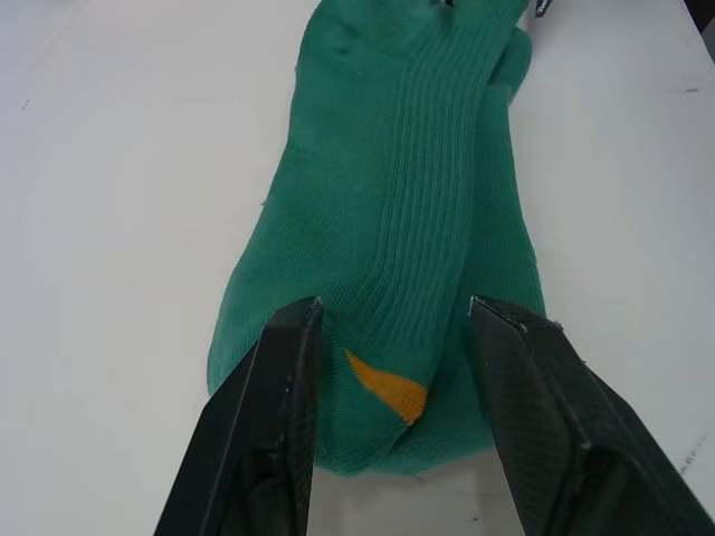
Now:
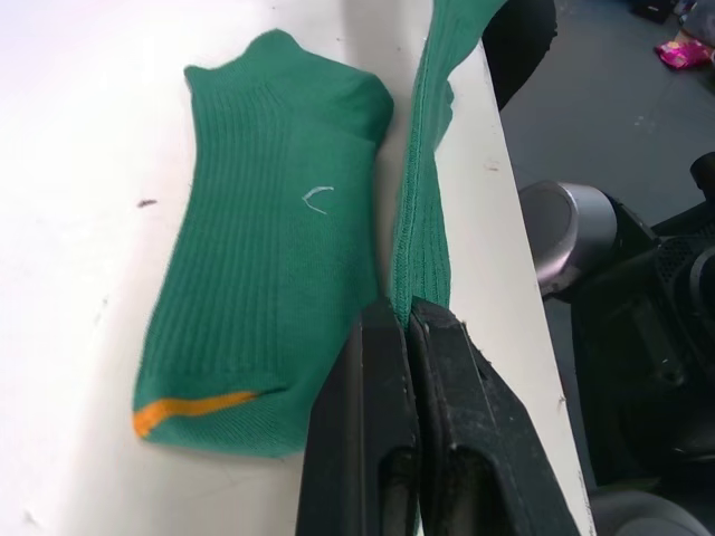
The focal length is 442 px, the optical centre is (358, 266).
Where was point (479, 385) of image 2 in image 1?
on the gripper
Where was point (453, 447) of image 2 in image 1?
on the gripper
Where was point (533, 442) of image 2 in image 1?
on the gripper
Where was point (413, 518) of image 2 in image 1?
on the gripper
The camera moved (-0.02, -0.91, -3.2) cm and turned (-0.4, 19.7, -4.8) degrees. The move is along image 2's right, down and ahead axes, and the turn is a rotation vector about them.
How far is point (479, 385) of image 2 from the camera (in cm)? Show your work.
Match in image 1: it moves with the camera, so can't triangulate
Estimated depth ≈ 6.6 cm
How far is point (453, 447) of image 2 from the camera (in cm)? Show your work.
Match in image 1: it moves with the camera, so can't triangulate
Estimated depth ≈ 5.7 cm
